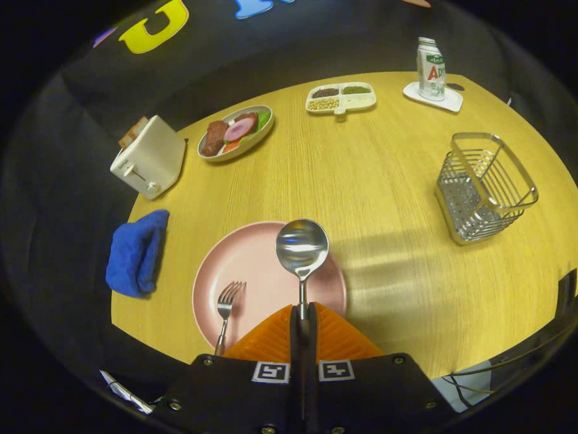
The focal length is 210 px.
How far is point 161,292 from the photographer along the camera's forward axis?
11.43 inches

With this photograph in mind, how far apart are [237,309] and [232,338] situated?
0.046 meters

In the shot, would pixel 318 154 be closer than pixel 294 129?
Yes

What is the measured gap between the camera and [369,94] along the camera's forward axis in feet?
1.190

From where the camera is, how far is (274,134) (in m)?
0.402

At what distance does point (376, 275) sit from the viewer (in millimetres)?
198

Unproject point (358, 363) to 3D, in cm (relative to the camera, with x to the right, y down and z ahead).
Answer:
(2.6, 6.8, 5.9)

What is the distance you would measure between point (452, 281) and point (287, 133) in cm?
40.2

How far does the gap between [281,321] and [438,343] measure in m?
0.176

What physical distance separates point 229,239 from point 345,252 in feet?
0.482

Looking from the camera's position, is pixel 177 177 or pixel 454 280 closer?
pixel 454 280

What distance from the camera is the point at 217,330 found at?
0.215m

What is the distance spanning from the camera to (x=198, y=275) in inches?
9.79

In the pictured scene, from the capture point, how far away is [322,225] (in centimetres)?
25.2

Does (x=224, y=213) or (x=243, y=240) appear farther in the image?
(x=224, y=213)

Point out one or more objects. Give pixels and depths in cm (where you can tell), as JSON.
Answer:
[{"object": "pink plate", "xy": [248, 261], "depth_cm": 25.5}, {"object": "steel fork", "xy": [226, 311], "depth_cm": 21.7}, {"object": "steel spoon", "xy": [301, 247], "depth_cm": 15.4}, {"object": "wire cutlery holder", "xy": [484, 186]}, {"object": "coaster", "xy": [448, 101], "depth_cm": 29.2}, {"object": "divided snack tray", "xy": [340, 98], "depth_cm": 38.3}]

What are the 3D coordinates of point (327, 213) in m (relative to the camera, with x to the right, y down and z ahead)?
(0.048, -0.005, 0.258)

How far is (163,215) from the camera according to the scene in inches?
14.60
